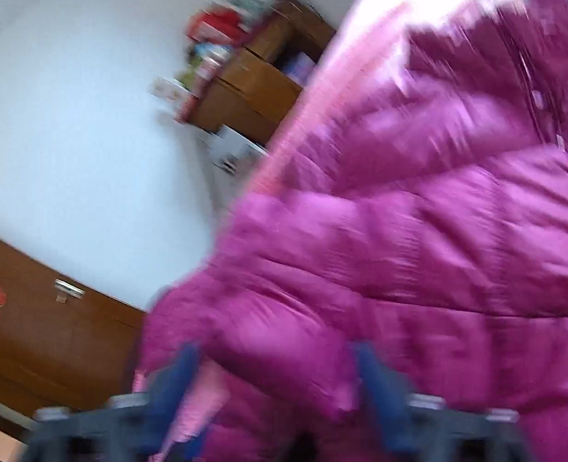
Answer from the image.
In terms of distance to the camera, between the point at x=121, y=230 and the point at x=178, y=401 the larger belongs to the point at x=121, y=230.
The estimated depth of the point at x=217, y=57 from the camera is 4.3 ft.
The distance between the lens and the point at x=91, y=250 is 4.5 ft.
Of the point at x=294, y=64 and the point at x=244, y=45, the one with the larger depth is the point at x=294, y=64.
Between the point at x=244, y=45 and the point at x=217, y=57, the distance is 0.5 ft.
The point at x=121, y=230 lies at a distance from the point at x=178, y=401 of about 5.5 ft.
